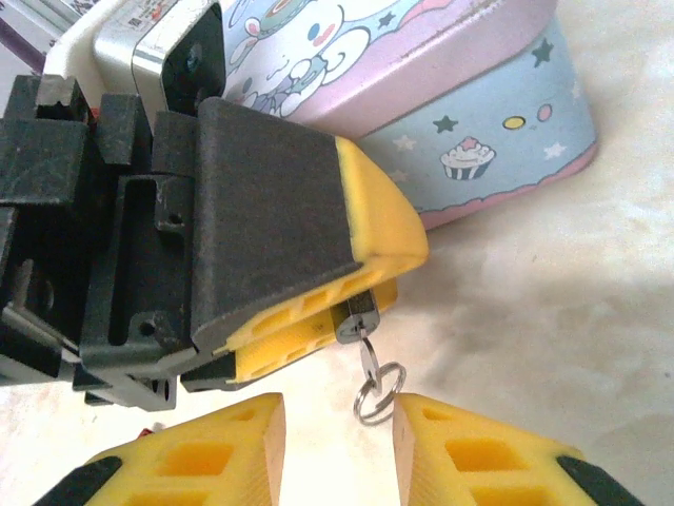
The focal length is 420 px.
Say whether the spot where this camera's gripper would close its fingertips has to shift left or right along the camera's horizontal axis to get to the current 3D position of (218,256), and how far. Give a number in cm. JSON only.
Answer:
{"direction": "left", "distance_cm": 2.5}

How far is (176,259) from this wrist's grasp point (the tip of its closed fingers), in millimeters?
51

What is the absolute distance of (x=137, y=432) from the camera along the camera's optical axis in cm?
24.3

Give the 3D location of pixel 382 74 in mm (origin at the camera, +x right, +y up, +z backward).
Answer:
(12, 47, -107)

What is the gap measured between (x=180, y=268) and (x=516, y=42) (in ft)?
0.319

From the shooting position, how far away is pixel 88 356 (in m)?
0.082

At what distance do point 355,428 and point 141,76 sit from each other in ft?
0.464

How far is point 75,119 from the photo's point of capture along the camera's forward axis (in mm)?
87

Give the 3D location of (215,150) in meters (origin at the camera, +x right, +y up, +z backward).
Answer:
(-0.028, 0.024, -0.094)

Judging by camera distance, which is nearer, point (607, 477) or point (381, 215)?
point (607, 477)

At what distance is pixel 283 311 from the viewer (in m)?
0.099

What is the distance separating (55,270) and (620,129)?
0.555 feet

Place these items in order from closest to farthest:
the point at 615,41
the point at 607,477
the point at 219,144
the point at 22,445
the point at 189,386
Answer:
1. the point at 607,477
2. the point at 219,144
3. the point at 189,386
4. the point at 615,41
5. the point at 22,445

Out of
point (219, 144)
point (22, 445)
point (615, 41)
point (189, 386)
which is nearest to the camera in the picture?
point (219, 144)

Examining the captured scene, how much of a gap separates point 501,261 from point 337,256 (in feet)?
0.261

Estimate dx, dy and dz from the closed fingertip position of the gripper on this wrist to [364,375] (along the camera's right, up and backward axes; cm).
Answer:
(1.0, -1.1, -7.0)

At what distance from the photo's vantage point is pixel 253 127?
9.9cm

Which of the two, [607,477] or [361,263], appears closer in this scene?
[607,477]

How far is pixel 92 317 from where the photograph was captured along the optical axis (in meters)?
0.083

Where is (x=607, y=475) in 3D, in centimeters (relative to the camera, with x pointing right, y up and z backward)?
(3.9, -3.2, -5.9)

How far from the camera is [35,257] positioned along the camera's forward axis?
7.1 centimetres

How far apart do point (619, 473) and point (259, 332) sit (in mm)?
98

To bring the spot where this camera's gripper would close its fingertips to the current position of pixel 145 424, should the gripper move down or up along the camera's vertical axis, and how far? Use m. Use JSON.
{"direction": "down", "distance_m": 0.063}

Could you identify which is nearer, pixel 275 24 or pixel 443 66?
pixel 443 66

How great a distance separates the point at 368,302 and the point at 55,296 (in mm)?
76

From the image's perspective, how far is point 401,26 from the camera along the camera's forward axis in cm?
10.9

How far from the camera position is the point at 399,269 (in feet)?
0.375
